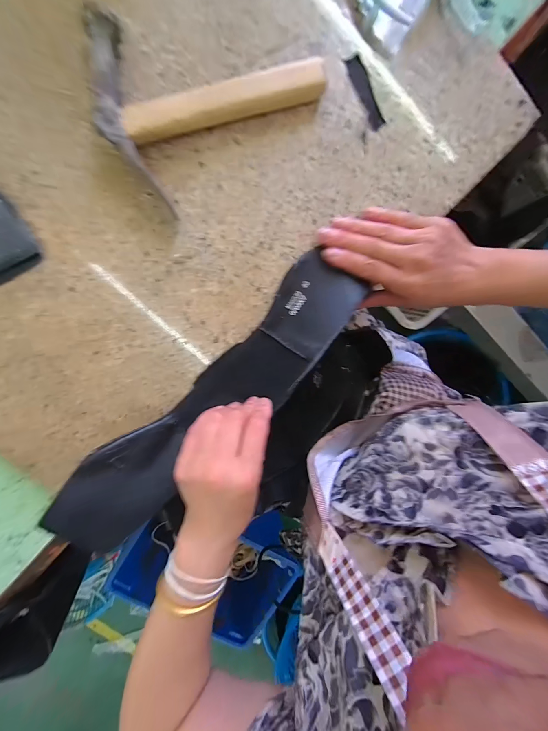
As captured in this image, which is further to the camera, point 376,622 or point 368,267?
point 368,267

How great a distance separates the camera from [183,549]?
23.7cm

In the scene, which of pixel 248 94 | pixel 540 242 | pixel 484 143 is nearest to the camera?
pixel 248 94

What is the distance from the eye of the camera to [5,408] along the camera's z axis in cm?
26.0

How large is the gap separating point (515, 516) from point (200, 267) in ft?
0.971

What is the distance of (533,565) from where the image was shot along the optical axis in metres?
0.145

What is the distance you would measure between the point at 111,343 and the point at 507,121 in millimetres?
427

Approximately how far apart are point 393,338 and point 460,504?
12.12 inches

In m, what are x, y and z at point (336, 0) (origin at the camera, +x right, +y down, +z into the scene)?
(0.053, -0.312, 0.224)

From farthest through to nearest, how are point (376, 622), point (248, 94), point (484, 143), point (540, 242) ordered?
point (540, 242)
point (484, 143)
point (248, 94)
point (376, 622)

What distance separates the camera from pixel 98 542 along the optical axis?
0.223m

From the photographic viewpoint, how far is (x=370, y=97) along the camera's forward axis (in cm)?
23.7

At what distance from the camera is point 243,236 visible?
0.826 feet

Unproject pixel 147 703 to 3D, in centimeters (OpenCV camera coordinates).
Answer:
(-10.5, 27.9, 23.2)

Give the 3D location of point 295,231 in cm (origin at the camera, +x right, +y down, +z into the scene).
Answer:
(2.0, -12.8, 25.5)

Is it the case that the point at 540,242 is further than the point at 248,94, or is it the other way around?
the point at 540,242

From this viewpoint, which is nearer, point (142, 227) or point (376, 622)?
point (376, 622)

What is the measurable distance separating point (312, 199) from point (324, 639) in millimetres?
355

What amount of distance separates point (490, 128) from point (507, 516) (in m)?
0.329

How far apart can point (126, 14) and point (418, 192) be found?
28.5 cm

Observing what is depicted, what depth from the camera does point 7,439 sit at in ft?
0.881

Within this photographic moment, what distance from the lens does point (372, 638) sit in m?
0.172

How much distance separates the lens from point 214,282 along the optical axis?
25.7 cm
